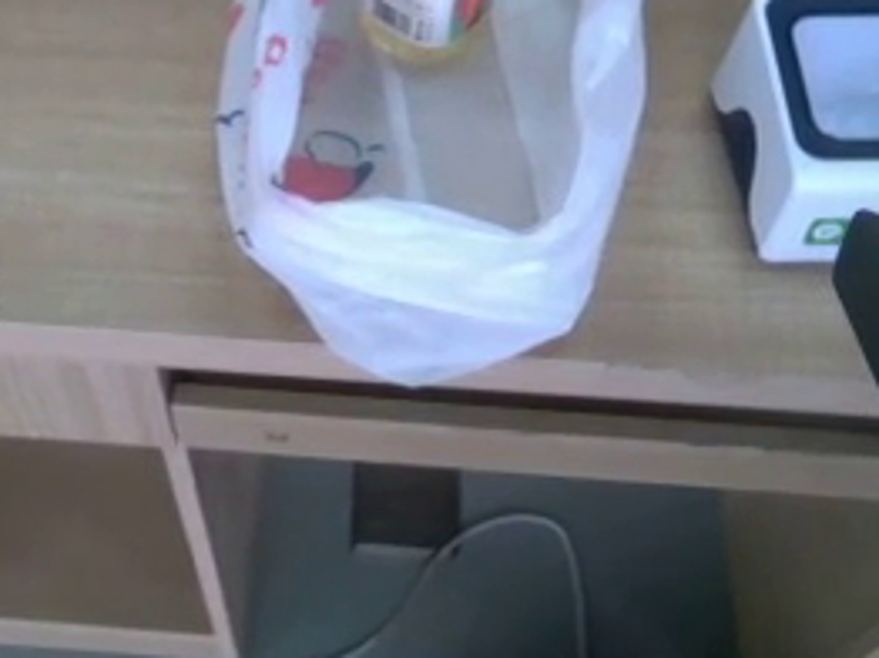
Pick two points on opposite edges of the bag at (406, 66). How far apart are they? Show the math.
Real size ~ 18.9 cm
Opposite edges: (225, 59), (641, 77)
Size in the image = sqrt((641 - 225)**2 + (77 - 59)**2) = 416 px
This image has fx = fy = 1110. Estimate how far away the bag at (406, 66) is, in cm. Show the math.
Distance from the camera = focal length * real size / size in the image = 1110 * 18.9 / 416 = 50.4 cm
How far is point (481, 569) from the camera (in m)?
1.159
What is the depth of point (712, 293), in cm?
50.1
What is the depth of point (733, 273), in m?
0.507
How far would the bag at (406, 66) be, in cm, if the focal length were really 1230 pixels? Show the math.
Distance from the camera = focal length * real size / size in the image = 1230 * 18.9 / 416 = 55.9 cm
